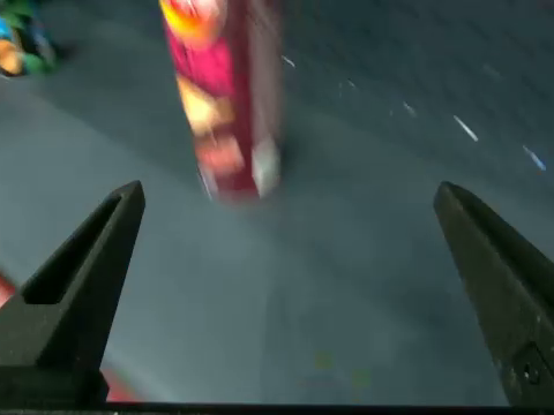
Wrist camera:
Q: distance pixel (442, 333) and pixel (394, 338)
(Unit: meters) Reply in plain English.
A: The straight-line distance between pixel (442, 333) and pixel (394, 338) is 0.033 metres.
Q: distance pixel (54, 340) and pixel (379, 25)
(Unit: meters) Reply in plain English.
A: The straight-line distance between pixel (54, 340) and pixel (379, 25) is 0.324 metres.
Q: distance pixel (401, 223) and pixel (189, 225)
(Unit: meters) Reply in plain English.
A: The straight-line distance between pixel (401, 223) and pixel (189, 225) is 0.167 metres.
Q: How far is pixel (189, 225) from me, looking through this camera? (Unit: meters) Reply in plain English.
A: Pixel (189, 225) sits 0.300 metres from the camera.
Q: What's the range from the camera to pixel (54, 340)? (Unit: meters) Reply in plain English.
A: Measured from the camera, pixel (54, 340) is 0.070 metres away.
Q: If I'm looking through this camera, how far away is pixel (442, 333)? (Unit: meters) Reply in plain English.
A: Looking through the camera, pixel (442, 333) is about 0.258 metres away.
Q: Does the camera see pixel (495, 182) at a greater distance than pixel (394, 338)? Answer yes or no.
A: yes
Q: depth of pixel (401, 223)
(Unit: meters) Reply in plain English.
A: Along the camera's viewing axis, pixel (401, 223) is 0.311 metres out.
